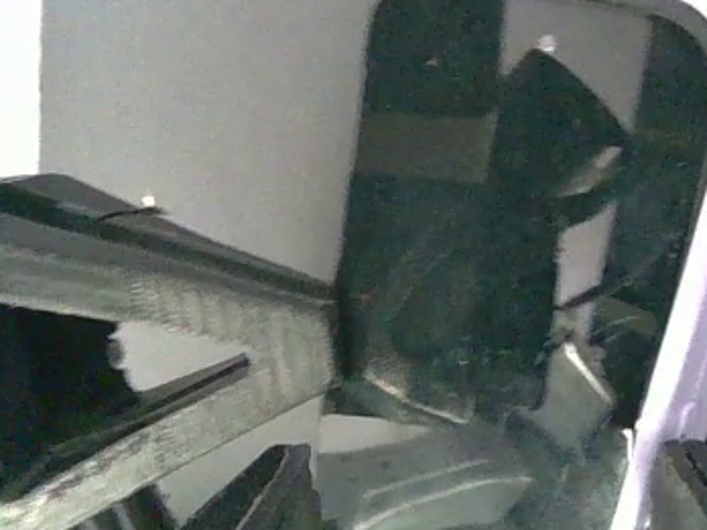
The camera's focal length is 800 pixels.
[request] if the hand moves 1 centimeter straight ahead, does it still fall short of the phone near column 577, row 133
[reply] yep
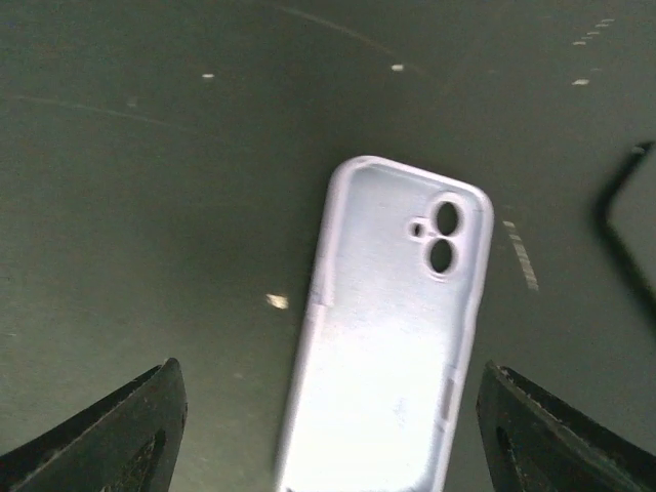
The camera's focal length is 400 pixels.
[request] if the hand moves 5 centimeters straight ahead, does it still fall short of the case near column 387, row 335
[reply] yep
